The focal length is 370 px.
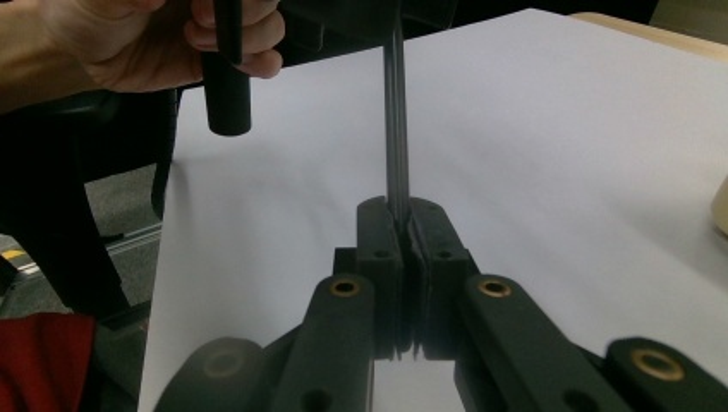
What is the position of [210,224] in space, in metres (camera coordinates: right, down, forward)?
(-0.107, 0.013, 0.261)

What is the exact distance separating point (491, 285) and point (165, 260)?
0.226 metres

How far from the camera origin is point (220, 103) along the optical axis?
8.87 inches

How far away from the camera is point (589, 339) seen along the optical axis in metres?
0.166

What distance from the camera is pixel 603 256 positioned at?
198mm

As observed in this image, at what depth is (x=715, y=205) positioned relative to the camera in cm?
19.5

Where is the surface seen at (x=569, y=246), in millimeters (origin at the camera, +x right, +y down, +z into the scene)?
(114, 23, 206)

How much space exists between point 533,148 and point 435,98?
11.7 centimetres

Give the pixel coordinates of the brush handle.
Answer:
(395, 129)

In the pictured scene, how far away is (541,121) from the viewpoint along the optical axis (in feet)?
1.002

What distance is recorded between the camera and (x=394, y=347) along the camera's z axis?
7.8cm

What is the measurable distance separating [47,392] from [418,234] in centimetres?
26.1

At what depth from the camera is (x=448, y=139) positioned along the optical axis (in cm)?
30.3

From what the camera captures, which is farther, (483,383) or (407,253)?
(407,253)

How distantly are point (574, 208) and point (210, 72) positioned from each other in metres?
0.231

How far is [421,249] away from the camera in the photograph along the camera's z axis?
0.272 feet

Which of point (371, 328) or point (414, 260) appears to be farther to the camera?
point (414, 260)

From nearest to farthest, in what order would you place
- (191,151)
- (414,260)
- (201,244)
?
(414,260) < (201,244) < (191,151)
